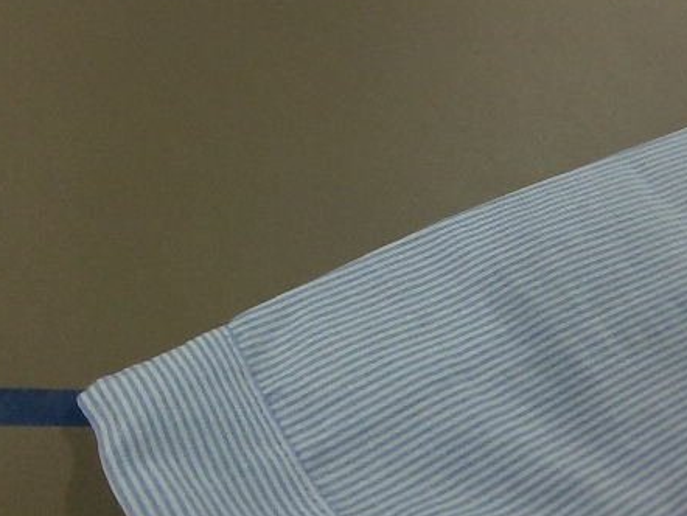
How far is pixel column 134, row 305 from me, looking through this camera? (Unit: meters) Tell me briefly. The distance between the lens and pixel column 134, row 305 is 0.203 meters.
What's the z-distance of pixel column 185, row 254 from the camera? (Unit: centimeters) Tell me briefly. The depth of pixel column 185, row 254 is 21.6 centimeters.
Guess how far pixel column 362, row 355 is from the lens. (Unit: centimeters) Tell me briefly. From the lens, pixel column 362, row 355 is about 20.8 centimeters away.
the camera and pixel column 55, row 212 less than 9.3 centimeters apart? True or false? false
